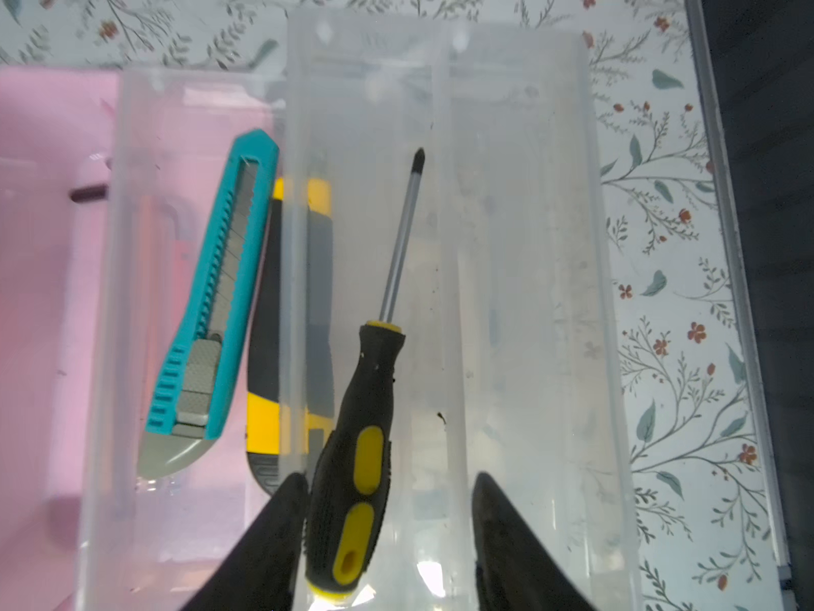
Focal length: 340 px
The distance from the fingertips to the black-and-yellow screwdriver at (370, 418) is 28mm.
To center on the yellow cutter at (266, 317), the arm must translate left.
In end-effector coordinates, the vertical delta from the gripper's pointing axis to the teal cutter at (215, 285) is 18mm up.
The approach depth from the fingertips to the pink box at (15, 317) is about 110mm.
